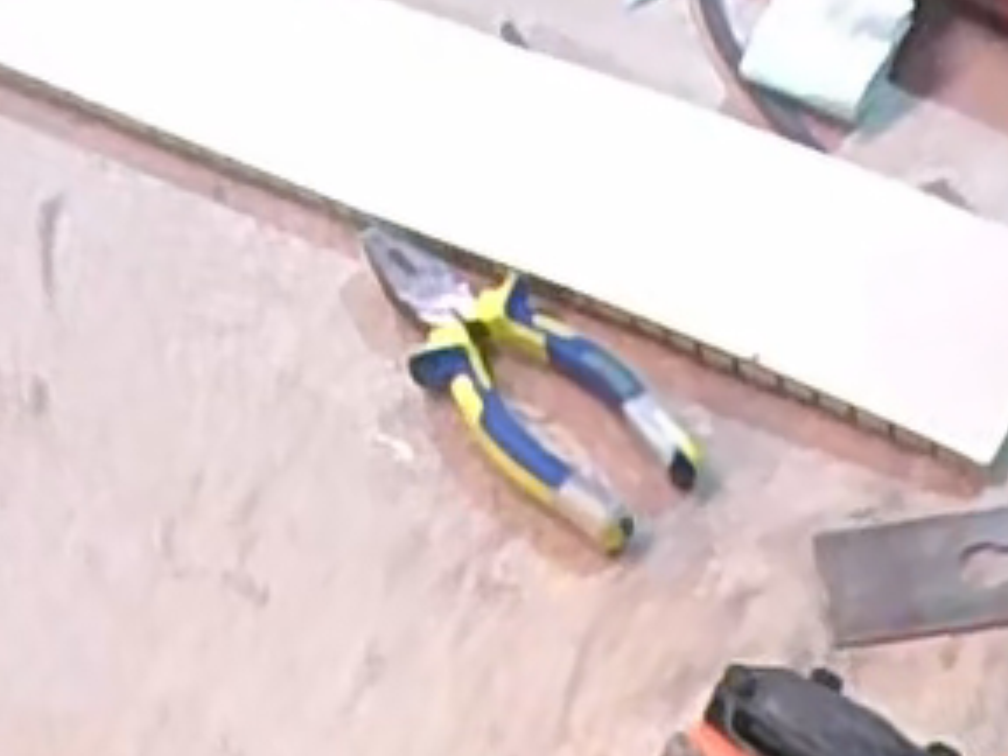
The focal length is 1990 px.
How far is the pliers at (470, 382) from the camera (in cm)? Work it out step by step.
Edges: (362, 248), (633, 521)
Physical span across the view: about 13.7 cm
Span in pixels = sqrt((633 - 362)^2 + (521 - 248)^2) = 385 px
Depth = focal length * physical span / span in pixels = 1990 * 13.7 / 385 = 70.8 cm
